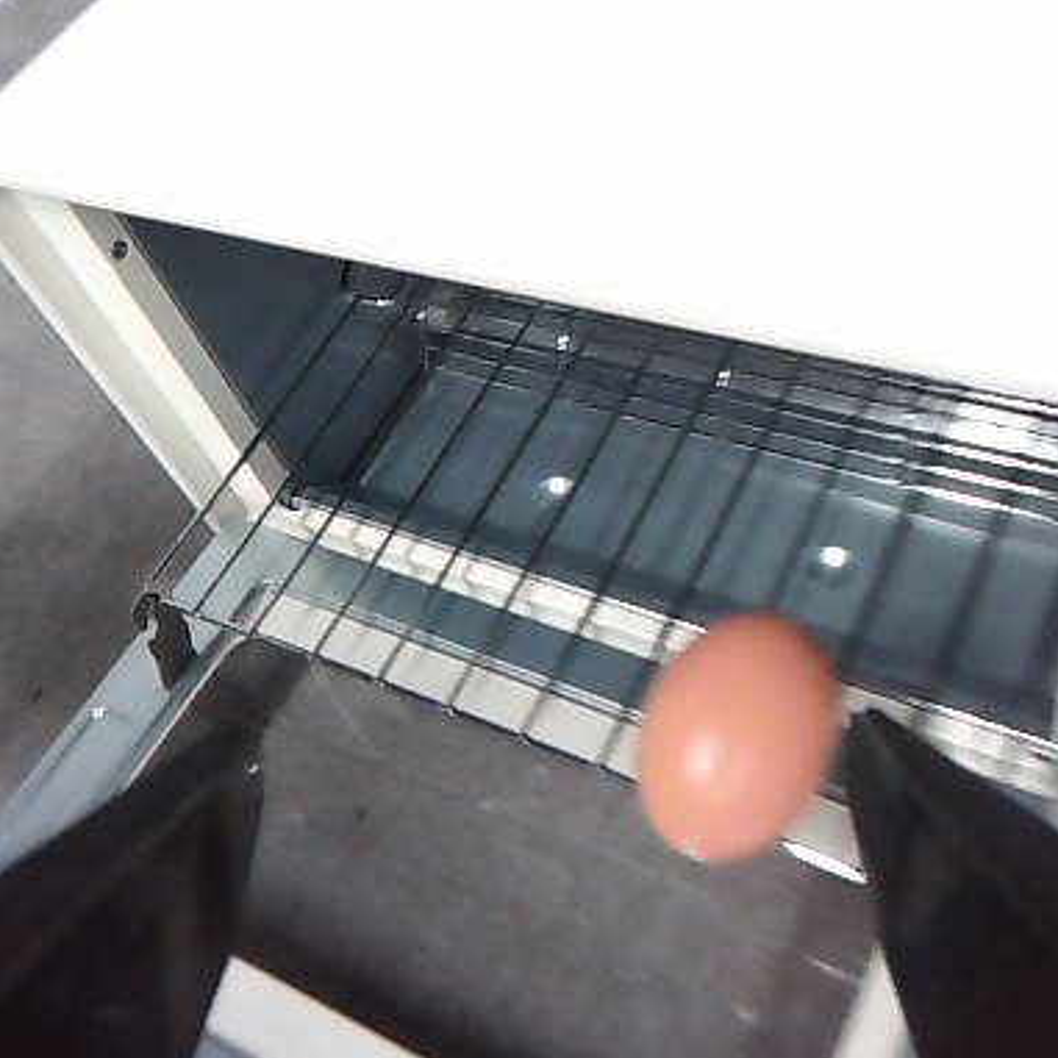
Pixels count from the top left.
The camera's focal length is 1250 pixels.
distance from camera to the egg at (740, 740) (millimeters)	293
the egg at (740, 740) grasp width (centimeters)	6.3
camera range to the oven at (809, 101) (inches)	10.0
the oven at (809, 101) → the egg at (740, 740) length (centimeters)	14.4
